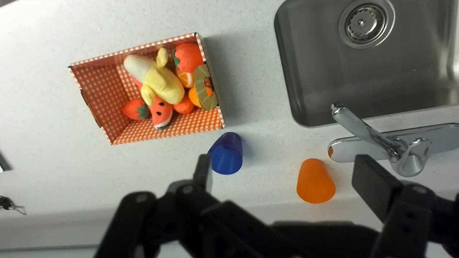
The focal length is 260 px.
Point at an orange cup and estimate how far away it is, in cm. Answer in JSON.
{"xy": [315, 182], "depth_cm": 53.8}
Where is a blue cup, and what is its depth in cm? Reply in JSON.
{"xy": [227, 154], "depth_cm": 62.5}
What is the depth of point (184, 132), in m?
0.519
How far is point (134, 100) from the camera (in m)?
0.571
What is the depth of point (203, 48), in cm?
44.9
